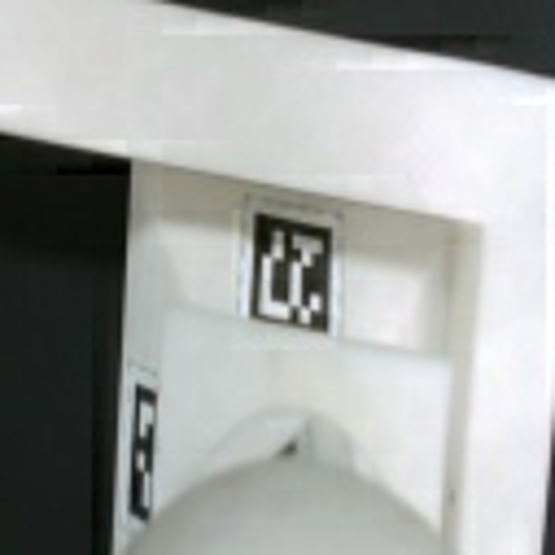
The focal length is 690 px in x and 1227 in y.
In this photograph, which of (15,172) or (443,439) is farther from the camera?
(15,172)

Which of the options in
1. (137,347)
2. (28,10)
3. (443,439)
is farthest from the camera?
(137,347)

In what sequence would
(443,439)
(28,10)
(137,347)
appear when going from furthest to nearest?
(137,347)
(28,10)
(443,439)

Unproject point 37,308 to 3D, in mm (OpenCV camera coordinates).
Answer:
(-67, 5, 190)

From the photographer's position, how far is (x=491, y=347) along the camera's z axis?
0.168 meters

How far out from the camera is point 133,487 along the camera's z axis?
0.179 m

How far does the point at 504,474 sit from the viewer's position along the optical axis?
6.65 inches

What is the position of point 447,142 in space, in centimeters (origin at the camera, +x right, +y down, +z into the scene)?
(4.0, -1.8, 16.5)

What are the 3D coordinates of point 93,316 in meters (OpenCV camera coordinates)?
(-0.052, 0.006, 0.191)

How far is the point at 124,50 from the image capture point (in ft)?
0.522

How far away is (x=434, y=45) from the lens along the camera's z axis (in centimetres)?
19.3

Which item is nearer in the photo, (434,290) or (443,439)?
(443,439)

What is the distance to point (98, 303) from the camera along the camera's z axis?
0.627 ft

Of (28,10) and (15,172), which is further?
(15,172)

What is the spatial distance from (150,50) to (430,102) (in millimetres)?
65

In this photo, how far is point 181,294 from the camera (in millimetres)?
176

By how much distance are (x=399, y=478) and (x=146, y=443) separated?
71 mm

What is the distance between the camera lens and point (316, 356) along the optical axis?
13.3cm

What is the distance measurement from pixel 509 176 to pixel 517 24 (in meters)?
0.039

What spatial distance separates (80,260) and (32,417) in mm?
29

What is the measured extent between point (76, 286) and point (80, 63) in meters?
0.045

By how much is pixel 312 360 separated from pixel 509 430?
62 mm

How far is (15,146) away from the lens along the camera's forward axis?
189 millimetres
